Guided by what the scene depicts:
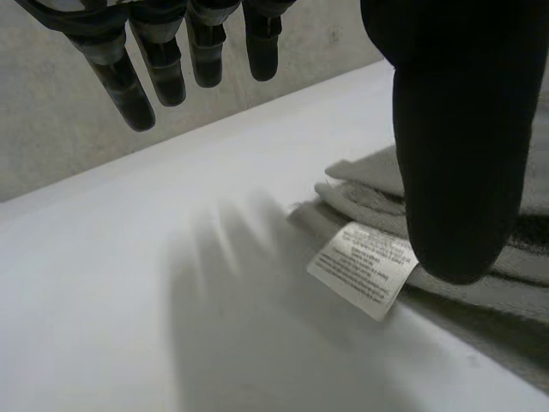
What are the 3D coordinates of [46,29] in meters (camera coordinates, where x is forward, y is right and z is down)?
(0.517, -0.354, -0.278)

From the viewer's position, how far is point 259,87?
0.66 meters

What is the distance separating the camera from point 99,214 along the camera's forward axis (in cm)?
44.9

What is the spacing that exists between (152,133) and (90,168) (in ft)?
0.42

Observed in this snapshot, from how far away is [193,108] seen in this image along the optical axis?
63.0 centimetres

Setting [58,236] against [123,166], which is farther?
[123,166]

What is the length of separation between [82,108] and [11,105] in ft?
0.33

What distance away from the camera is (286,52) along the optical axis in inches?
25.53

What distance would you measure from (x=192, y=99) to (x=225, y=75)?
7.6 centimetres

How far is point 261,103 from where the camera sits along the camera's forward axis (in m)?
0.67

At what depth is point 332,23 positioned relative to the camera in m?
0.66

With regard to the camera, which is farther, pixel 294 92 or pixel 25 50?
pixel 294 92

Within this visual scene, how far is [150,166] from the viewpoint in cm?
54.2

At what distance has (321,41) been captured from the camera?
66.4 cm

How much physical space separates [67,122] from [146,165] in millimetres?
163

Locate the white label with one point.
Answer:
(364,267)

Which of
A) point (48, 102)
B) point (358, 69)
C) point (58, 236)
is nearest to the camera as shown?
point (58, 236)

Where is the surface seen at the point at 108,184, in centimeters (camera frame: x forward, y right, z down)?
(52.9, -26.3, -3.9)
